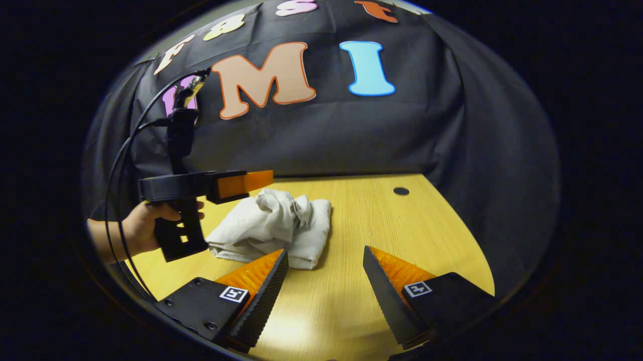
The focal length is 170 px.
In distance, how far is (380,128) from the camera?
0.493m

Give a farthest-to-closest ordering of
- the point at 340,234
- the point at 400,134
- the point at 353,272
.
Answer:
the point at 400,134 > the point at 340,234 > the point at 353,272

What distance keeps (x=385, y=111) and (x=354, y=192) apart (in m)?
0.333

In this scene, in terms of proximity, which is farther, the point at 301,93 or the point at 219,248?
the point at 301,93

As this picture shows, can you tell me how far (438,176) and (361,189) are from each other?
36.9 centimetres

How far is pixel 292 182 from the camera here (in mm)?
642

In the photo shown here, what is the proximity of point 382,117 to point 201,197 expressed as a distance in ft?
2.831

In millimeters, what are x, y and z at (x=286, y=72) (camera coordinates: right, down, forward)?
(-124, -432, 412)

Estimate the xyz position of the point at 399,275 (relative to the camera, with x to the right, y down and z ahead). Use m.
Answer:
(0.056, 0.075, 0.089)

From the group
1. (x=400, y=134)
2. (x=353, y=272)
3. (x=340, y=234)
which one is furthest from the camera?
(x=400, y=134)

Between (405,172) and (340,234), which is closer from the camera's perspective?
(340,234)

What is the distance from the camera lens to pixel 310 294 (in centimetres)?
22.1

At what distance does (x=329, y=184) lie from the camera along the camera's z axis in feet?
1.925

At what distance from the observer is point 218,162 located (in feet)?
2.099

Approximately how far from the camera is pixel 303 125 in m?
0.521

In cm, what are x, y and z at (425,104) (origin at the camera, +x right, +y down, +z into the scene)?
(37.0, -32.8, 42.1)

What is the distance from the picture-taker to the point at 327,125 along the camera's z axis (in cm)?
51.4

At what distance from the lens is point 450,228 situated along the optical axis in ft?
0.976

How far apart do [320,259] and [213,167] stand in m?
0.697

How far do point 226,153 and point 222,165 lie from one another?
0.078 meters

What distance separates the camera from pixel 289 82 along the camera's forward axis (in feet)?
1.430

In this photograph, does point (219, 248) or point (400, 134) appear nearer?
point (219, 248)

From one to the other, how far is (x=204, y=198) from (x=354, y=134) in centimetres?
71.5
